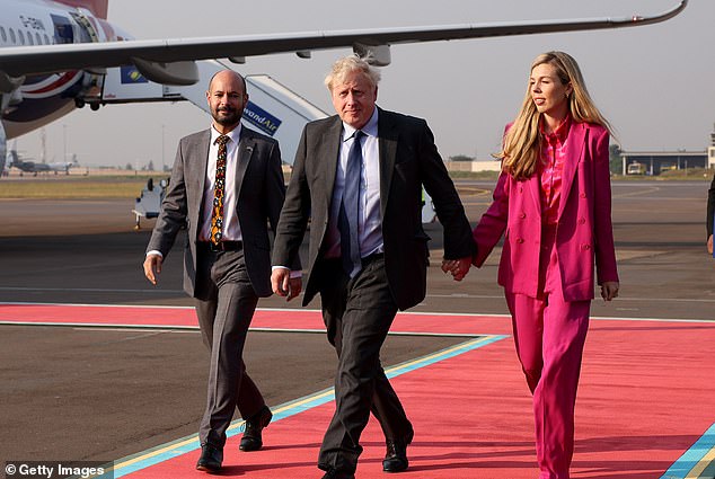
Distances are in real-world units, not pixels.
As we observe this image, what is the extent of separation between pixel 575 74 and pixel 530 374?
4.45 ft

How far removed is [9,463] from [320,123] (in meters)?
2.26

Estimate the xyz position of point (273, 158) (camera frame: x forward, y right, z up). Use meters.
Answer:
(6.77, -0.43, 0.42)

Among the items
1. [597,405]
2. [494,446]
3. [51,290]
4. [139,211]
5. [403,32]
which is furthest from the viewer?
[139,211]

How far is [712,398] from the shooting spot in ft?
27.6

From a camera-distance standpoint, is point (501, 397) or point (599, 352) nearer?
point (501, 397)

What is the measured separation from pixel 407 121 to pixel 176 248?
19.9 m

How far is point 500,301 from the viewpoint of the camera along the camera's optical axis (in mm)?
15008

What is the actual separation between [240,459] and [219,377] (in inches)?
18.6

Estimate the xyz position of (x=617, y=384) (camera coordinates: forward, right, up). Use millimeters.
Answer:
(8945, 1769, -990)

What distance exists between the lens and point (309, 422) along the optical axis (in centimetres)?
761

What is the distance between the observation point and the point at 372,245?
19.5 ft

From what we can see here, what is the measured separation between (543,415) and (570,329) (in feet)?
1.29

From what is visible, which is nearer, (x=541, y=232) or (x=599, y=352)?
(x=541, y=232)

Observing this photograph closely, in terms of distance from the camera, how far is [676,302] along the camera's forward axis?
1480cm

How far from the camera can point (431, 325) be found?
41.4 feet

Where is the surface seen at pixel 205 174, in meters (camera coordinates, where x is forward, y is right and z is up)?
(6.71, -0.77, 0.33)

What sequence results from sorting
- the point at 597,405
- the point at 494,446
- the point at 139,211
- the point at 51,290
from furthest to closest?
the point at 139,211
the point at 51,290
the point at 597,405
the point at 494,446

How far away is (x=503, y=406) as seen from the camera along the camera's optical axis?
814 centimetres

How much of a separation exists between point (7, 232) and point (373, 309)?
25.8 metres

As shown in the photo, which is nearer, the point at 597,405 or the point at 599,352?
the point at 597,405

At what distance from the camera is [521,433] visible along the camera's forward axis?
730cm

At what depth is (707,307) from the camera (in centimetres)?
1430
